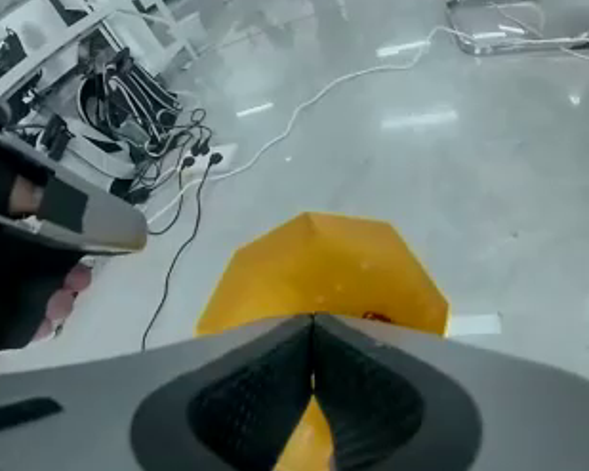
- As seen in the photo, which lies farther from the camera: the point at x=498, y=203 or the bin at x=319, y=271?
= point at x=498, y=203
- Would you say the point at x=244, y=206 sits under 1 m away from the camera?
= Yes
- How far are the bin at x=319, y=271 and the point at x=376, y=187 from each other, in meters? Number only.
= 0.326
- Where along the depth axis is the point at x=441, y=260, counting from the camera, in meters? Number only.
= 0.492
- The point at x=256, y=204: how much farther than the point at x=376, y=187, in meters? Number only.
= 0.127
- What's the depth of the point at x=96, y=317 in this frame, in meters? Number only.
= 0.789
- Estimate how far from the lens the point at x=88, y=73 is. I need it in meters. Number only.
= 0.943
